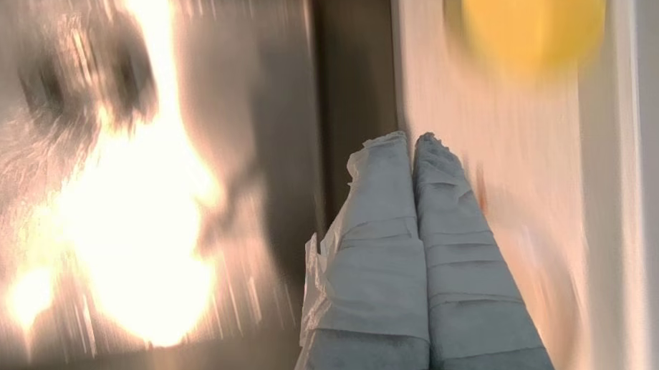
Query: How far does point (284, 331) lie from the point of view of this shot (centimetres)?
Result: 53.1 centimetres
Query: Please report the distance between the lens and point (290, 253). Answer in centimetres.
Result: 53.6 centimetres
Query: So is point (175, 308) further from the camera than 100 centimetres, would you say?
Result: No
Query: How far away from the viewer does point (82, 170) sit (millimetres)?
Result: 496 millimetres
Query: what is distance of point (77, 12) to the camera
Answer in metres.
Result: 0.489 metres
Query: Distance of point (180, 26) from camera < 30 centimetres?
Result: No
